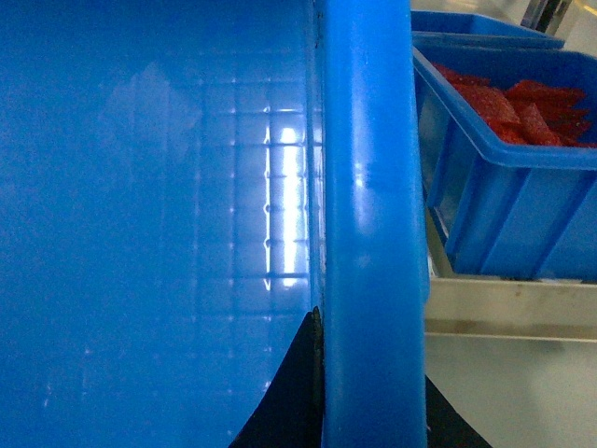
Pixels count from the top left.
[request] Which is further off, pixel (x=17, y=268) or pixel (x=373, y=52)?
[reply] pixel (x=17, y=268)
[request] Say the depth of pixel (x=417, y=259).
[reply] approximately 67 millimetres
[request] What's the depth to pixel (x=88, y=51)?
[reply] approximately 243 millimetres
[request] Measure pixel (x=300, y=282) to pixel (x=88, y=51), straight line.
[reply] approximately 206 millimetres
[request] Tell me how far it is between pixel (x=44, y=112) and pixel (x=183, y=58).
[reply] approximately 98 millimetres
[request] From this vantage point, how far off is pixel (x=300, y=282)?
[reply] approximately 245 millimetres
